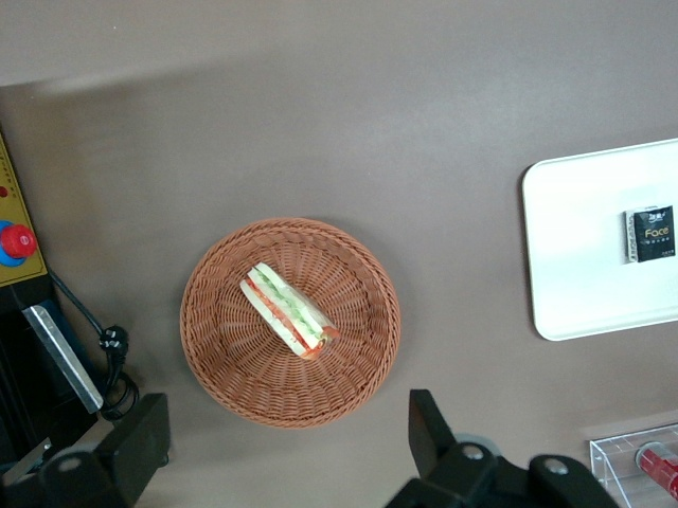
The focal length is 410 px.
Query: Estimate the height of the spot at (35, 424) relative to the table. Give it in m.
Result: ~0.117 m.
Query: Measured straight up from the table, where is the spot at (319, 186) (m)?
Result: ~0.000 m.
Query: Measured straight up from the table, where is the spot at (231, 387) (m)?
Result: ~0.040 m.
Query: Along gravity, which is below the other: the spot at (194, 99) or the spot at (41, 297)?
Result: The spot at (194, 99).
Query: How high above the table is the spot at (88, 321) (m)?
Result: ~0.024 m.
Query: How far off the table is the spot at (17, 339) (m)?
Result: ~0.095 m.
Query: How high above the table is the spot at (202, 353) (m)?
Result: ~0.043 m.
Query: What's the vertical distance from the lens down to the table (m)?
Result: ~0.582 m.
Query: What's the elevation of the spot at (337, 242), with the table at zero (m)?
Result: ~0.056 m.
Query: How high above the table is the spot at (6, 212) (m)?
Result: ~0.053 m.
